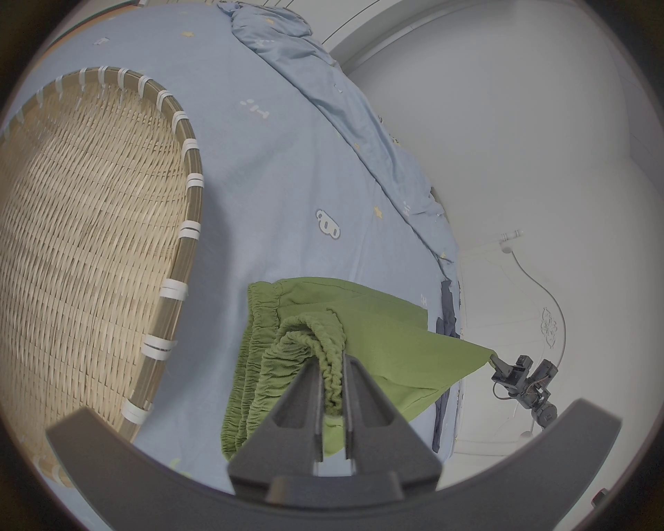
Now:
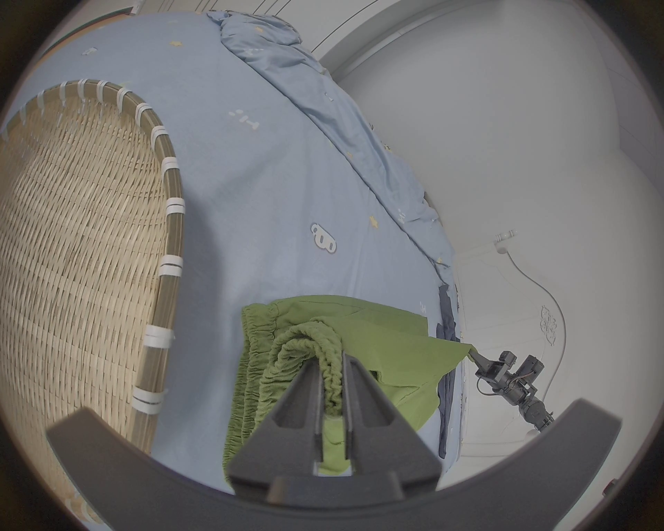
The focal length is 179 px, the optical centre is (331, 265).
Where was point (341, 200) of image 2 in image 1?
[347, 189]
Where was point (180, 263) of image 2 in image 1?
[198, 229]
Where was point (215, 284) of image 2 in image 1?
[224, 260]
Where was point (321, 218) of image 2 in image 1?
[327, 205]
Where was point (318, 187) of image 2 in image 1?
[324, 175]
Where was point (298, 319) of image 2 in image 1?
[300, 299]
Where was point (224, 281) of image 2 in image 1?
[233, 257]
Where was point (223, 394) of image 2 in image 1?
[226, 365]
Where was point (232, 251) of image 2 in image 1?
[242, 231]
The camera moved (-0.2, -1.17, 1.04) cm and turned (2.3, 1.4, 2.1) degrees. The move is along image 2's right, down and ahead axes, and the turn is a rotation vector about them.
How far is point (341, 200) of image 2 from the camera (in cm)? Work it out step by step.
Match in image 1: (347, 189)
Lens distortion: small
Corrected for the turn = (347, 189) rotated by (-2.3, -1.4, -2.1) degrees = (340, 197)
Parallax in y = 197 - 200 = -3 px, too small to triangulate
Depth ≈ 33.0 cm
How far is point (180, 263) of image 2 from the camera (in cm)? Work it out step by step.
Match in image 1: (198, 229)
Lens distortion: too large to triangulate
Depth ≈ 6.1 cm
